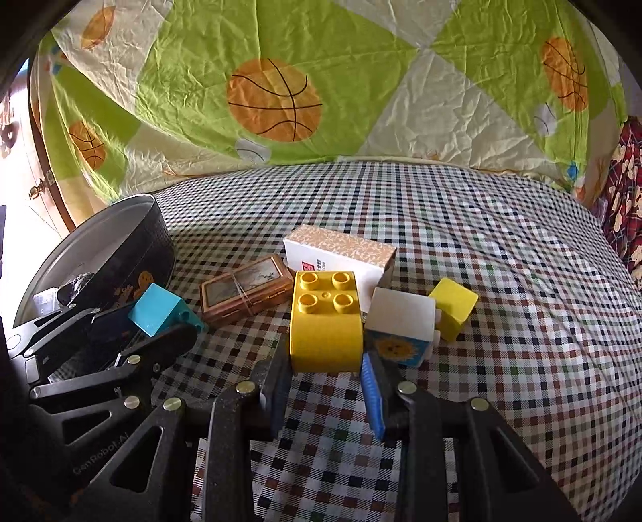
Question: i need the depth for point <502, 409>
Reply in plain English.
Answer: 10.4 centimetres from the camera.

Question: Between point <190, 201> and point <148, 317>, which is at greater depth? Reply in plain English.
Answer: That would be point <190, 201>.

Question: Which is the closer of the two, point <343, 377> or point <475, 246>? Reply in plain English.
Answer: Pretty sure it's point <343, 377>.

